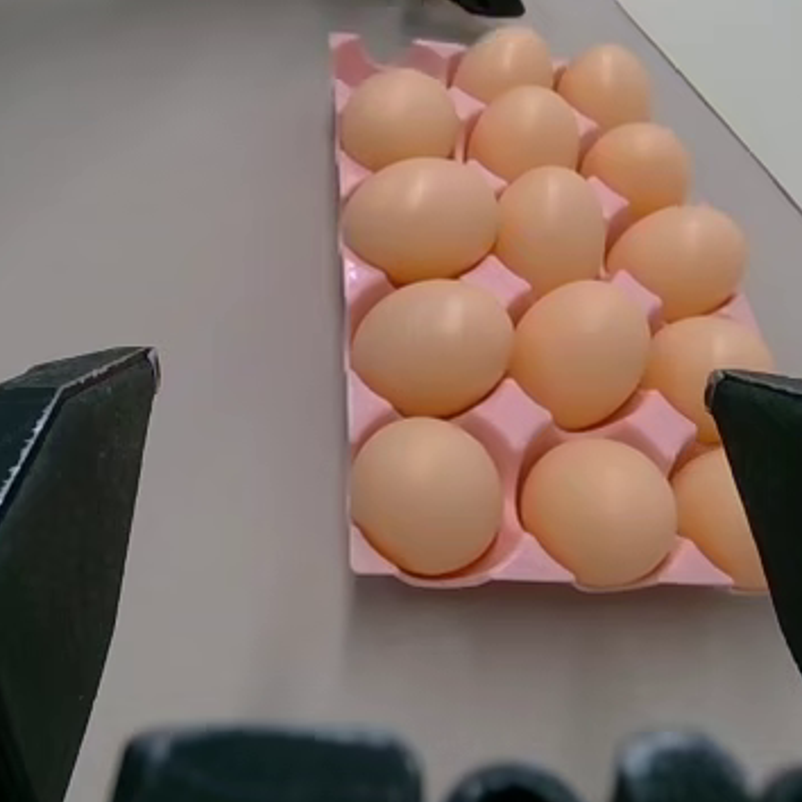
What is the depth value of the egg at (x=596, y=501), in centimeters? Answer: 23.4
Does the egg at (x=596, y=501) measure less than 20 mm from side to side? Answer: no
